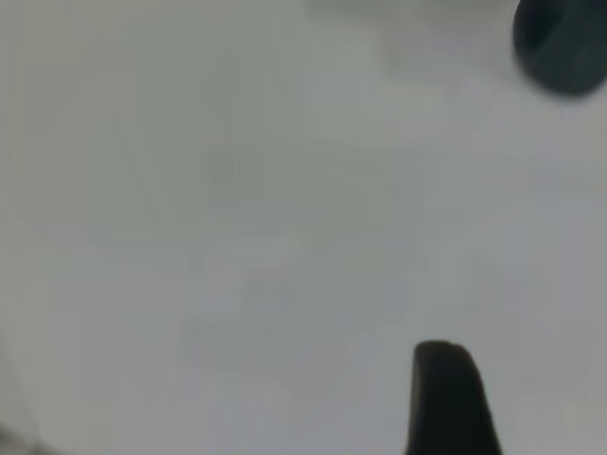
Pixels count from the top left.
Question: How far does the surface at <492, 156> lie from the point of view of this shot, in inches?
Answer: 11.2

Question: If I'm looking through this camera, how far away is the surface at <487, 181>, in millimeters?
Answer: 291

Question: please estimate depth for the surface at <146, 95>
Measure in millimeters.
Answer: 309

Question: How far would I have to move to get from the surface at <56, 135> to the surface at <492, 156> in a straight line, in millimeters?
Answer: 165

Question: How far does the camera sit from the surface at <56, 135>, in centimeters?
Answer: 33.2

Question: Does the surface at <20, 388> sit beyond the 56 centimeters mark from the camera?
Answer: No.

